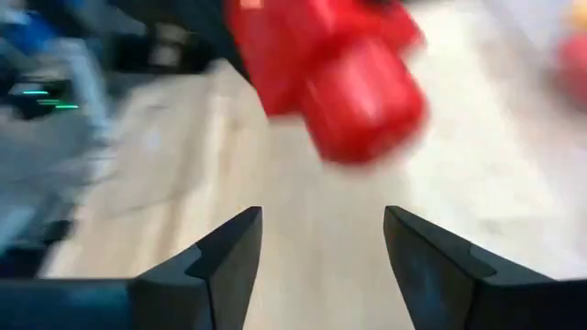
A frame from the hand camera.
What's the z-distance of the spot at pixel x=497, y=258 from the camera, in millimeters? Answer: Around 67 millimeters
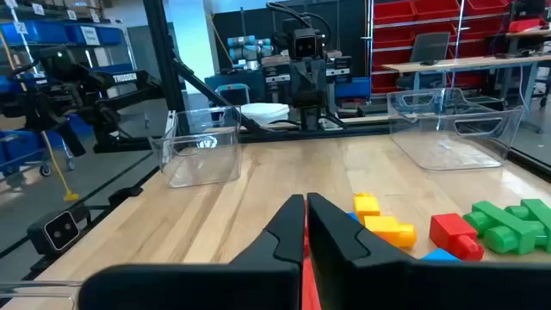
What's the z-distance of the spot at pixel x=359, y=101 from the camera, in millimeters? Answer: Around 3705 millimeters
